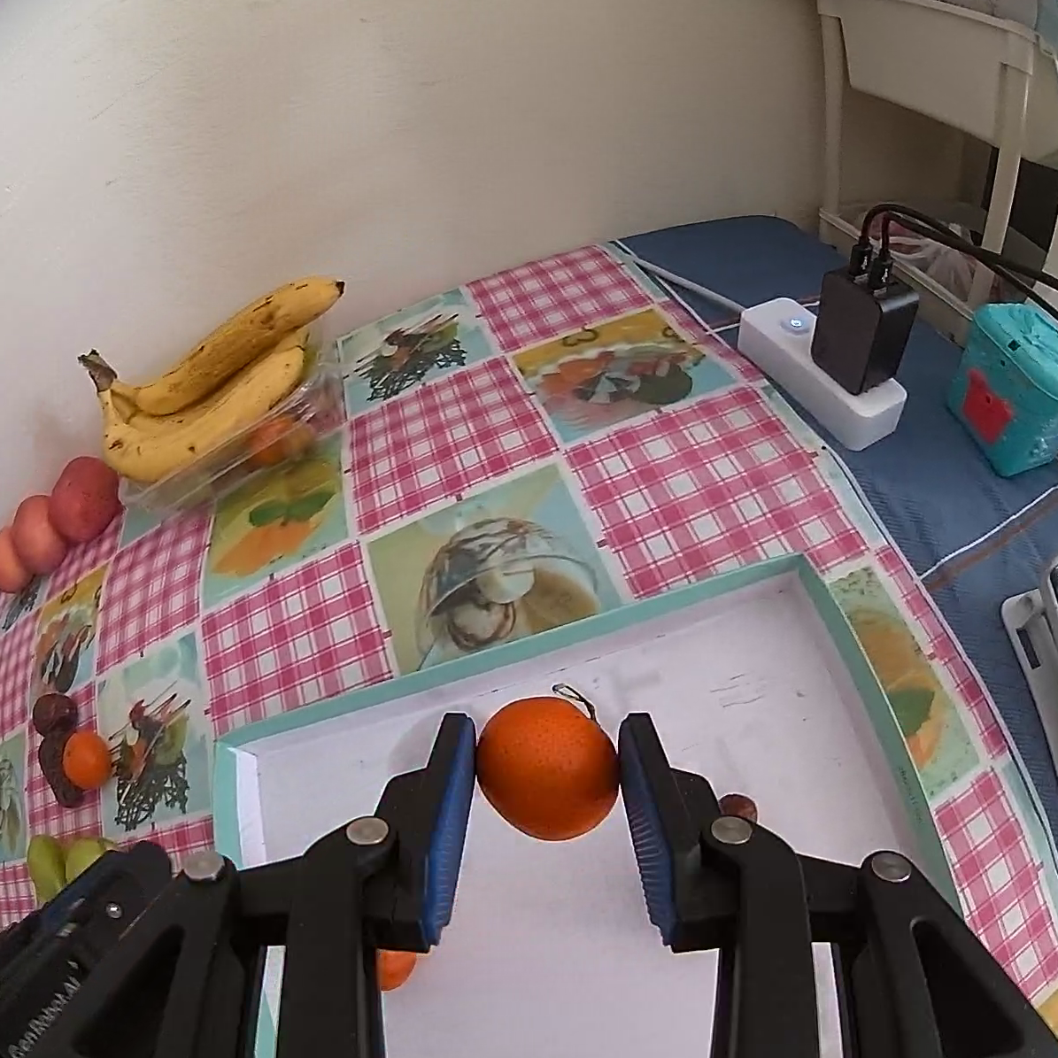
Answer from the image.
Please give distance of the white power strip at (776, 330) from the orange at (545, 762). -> 12.0 in
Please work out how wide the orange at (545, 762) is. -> 1.4 in
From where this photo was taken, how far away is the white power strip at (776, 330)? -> 11.4 in
